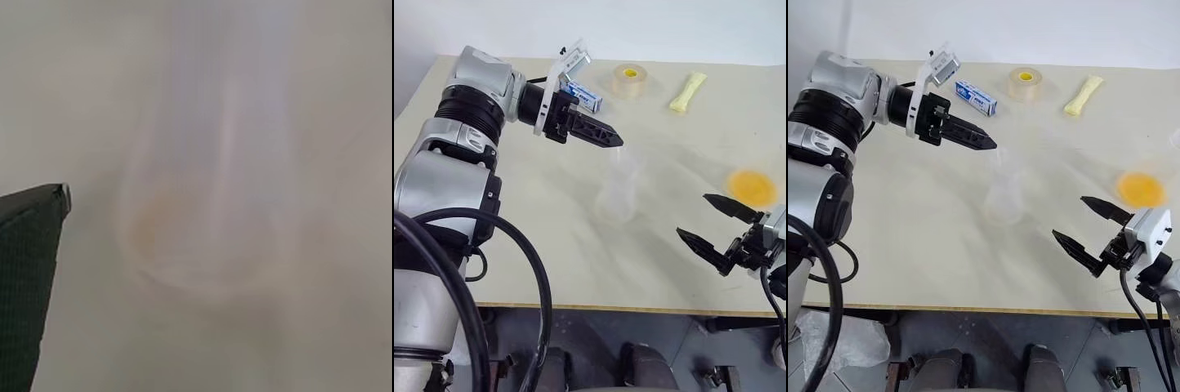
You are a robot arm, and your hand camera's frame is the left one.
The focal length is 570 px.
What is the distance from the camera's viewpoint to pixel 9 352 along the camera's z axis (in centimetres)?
7.6

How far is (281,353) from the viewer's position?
8.75 inches

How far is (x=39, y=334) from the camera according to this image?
88mm

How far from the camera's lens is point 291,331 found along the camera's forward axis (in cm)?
23.2
